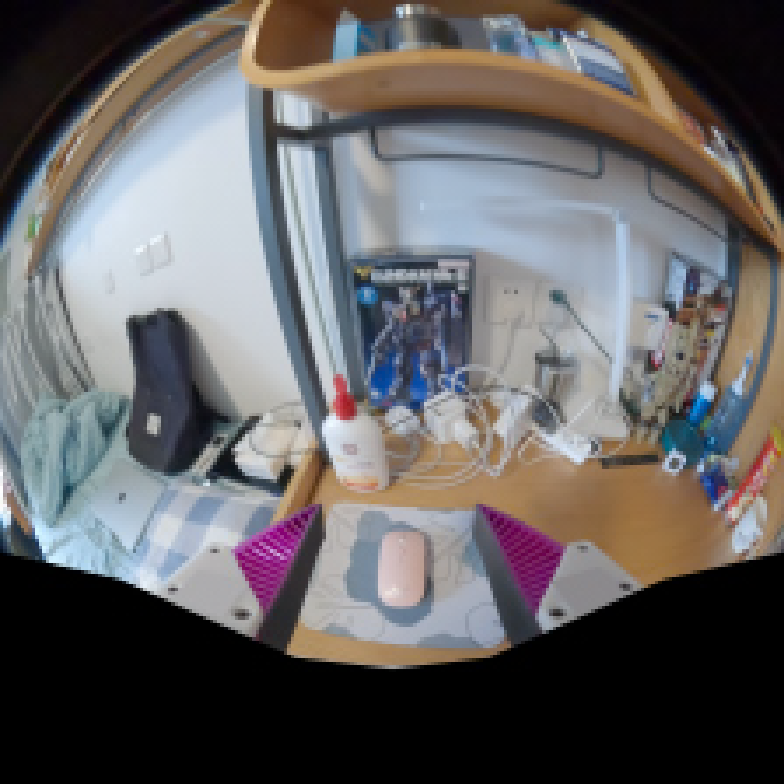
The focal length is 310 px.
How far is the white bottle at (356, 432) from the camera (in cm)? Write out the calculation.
Actual size ≈ 6.8 cm
Edge pixels: (328, 442), (375, 427)
Size in pixels = √((375 − 328)² + (442 − 427)²) = 49 px
Distance from the camera = focal length × actual size / size in pixels = 310 × 6.8 / 49 = 43.0 cm
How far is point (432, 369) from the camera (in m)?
0.540
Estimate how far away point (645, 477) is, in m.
0.396
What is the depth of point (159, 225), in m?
0.524
